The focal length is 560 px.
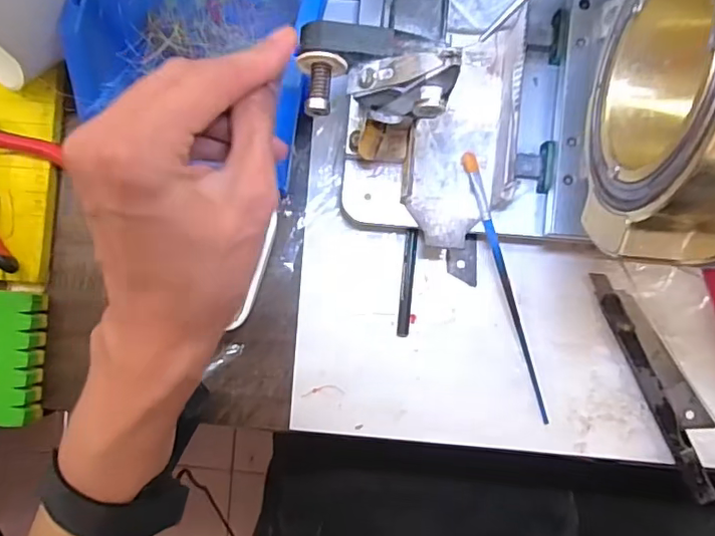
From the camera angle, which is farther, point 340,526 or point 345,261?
point 340,526

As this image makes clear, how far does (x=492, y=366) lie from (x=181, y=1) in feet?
0.908

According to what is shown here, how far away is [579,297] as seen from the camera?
1.135 ft

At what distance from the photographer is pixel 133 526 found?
24.0 centimetres

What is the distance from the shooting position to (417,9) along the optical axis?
0.735 feet

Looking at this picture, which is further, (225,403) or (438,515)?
(438,515)

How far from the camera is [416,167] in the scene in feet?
1.056

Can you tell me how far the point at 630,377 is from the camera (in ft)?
1.127

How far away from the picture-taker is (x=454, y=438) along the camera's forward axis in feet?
1.106

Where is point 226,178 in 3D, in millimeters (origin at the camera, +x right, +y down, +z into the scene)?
(-50, -34, 209)

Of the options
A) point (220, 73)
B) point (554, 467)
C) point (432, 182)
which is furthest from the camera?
point (554, 467)

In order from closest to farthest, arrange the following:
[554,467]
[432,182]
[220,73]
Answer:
[220,73] < [432,182] < [554,467]

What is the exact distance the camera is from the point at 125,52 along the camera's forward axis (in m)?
0.300

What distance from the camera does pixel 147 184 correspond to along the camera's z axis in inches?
7.05

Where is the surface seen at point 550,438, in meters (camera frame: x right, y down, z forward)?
(0.114, 0.102, 0.339)

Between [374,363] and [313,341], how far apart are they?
0.128 ft

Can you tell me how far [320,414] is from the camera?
334 millimetres

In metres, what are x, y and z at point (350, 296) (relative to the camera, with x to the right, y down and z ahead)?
(-0.005, 0.018, 0.340)

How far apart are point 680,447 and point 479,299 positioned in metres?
0.139

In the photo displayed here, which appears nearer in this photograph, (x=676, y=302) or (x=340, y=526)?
(x=676, y=302)

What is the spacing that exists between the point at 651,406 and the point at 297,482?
281 mm

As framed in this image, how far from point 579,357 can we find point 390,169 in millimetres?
160

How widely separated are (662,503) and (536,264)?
0.235 metres
